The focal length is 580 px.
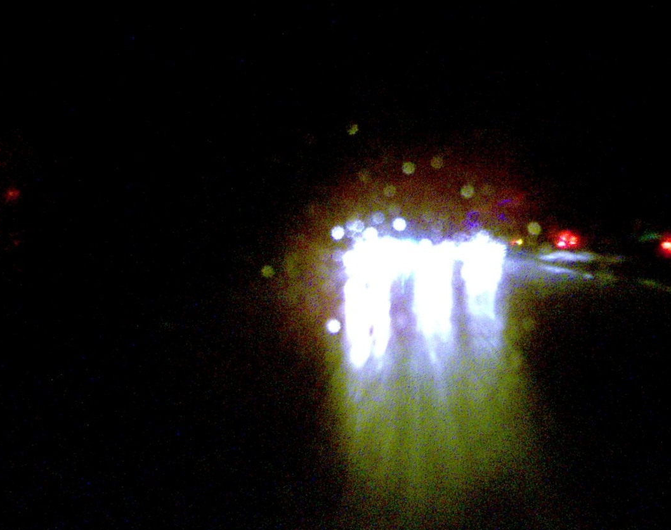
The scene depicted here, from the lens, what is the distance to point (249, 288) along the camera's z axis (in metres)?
25.3

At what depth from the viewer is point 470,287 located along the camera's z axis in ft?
68.8

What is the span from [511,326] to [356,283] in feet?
48.5

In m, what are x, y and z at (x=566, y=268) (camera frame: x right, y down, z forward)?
(11.80, 0.22, 28.13)

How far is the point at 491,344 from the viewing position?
9.27 metres

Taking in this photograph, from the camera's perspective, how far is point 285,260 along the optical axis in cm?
3955

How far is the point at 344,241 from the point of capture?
70.2 metres

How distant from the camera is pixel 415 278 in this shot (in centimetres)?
2733

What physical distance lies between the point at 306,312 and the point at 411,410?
14.4 metres

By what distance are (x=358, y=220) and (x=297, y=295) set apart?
4550 centimetres

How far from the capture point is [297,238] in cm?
4690

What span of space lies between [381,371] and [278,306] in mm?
10089

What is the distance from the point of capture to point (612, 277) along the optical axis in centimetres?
2068

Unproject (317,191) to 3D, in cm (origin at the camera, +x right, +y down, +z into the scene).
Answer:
(-123, -557, 4418)

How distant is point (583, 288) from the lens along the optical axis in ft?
57.8

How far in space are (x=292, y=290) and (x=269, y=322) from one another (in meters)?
9.57

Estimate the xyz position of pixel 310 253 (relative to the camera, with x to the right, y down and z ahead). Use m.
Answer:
(-2.07, -0.99, 51.92)
